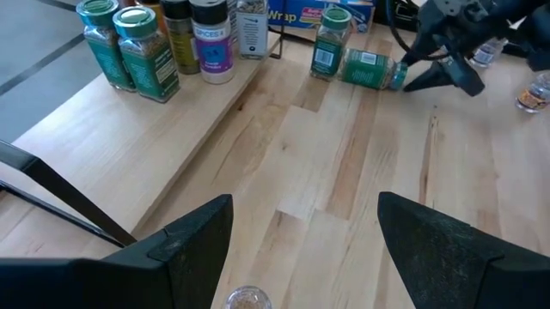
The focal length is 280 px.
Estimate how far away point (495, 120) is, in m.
0.452
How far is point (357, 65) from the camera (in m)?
0.461
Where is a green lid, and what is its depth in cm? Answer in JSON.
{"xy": [134, 20], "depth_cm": 29.7}
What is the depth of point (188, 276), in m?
0.068
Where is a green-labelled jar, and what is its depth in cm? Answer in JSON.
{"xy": [369, 69], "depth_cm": 45.7}
